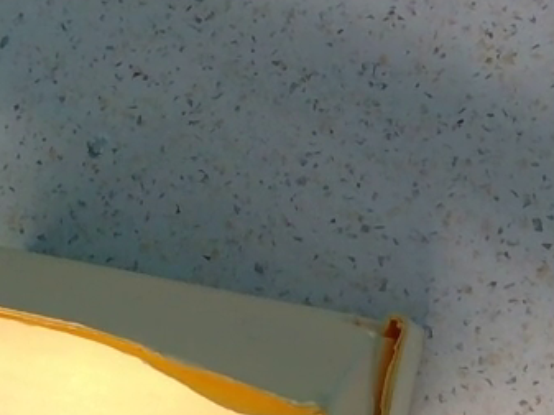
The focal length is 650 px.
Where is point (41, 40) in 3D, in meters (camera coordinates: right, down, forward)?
(-0.095, -0.068, 0.272)

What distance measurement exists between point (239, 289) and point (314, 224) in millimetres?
36

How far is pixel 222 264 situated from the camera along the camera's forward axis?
0.236 m

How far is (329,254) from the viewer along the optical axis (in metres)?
0.228

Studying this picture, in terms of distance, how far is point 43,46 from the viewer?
271 mm

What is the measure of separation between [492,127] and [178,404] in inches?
6.09

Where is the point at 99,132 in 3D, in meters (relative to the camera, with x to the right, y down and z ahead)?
(-0.069, -0.029, 0.258)

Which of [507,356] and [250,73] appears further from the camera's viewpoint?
[250,73]

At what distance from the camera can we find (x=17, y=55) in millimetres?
273

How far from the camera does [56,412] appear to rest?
0.127 meters

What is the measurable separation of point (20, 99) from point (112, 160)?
50 mm

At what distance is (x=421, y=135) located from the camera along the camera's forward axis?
228 millimetres

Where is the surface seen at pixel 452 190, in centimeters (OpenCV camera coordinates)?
(6.2, -0.6, 22.1)

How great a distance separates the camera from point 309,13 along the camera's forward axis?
0.246 meters

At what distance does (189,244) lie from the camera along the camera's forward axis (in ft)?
0.789

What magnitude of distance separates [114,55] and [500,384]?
7.51 inches

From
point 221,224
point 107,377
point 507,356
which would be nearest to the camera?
point 107,377

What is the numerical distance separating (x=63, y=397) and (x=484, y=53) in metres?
0.179

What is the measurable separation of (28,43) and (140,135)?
0.066m

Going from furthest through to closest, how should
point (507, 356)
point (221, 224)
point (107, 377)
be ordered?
point (221, 224)
point (507, 356)
point (107, 377)

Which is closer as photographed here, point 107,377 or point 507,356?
point 107,377

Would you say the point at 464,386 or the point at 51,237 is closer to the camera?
the point at 464,386

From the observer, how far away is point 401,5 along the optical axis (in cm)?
23.8
